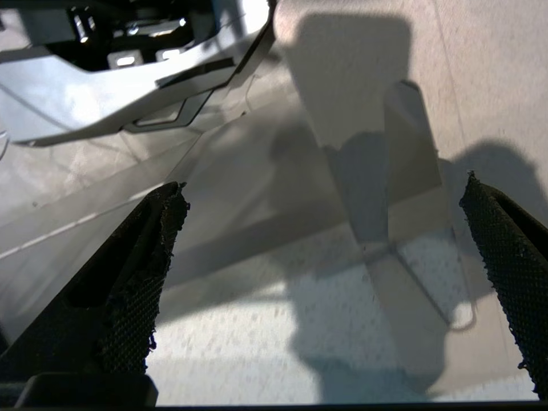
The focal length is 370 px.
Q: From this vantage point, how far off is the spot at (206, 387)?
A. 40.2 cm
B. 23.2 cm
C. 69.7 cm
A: B
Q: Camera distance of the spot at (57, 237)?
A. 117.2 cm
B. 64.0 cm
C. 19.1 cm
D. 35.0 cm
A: B
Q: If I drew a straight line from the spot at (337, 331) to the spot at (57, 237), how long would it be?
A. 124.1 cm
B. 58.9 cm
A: B
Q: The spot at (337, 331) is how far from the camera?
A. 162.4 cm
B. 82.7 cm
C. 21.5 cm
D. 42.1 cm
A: C
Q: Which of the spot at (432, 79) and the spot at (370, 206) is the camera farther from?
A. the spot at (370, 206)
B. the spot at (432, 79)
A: A
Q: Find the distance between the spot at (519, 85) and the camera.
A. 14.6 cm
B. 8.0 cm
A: A
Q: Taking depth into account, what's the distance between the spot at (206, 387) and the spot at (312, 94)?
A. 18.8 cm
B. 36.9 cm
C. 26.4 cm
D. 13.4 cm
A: A
